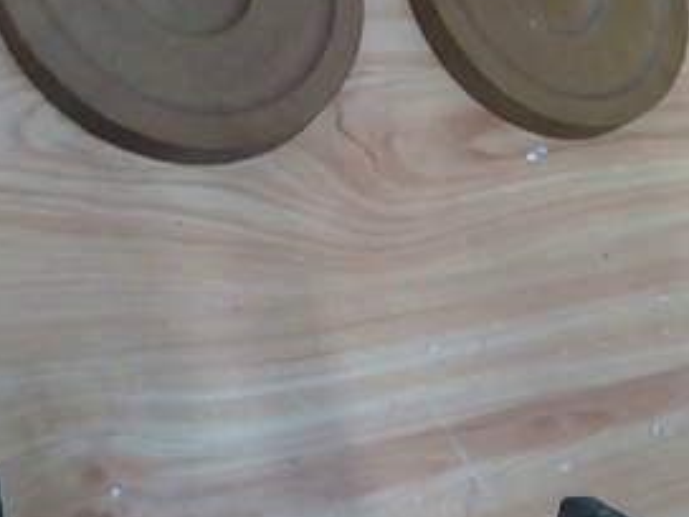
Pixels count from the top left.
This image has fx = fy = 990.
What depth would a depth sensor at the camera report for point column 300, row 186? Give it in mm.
294 millimetres

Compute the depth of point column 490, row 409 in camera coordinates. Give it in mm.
300 millimetres

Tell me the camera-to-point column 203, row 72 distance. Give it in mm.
280 millimetres

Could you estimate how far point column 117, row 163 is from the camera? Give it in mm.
271 millimetres

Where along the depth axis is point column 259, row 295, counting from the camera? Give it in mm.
278 millimetres

